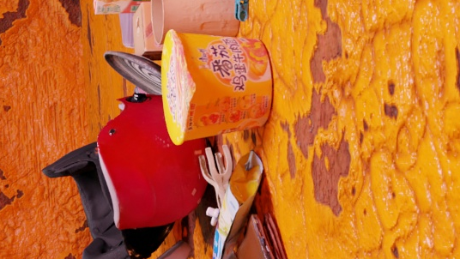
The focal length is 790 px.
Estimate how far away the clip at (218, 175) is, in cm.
110.4
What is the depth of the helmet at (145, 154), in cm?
121.6
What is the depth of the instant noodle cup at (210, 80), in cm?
95.0
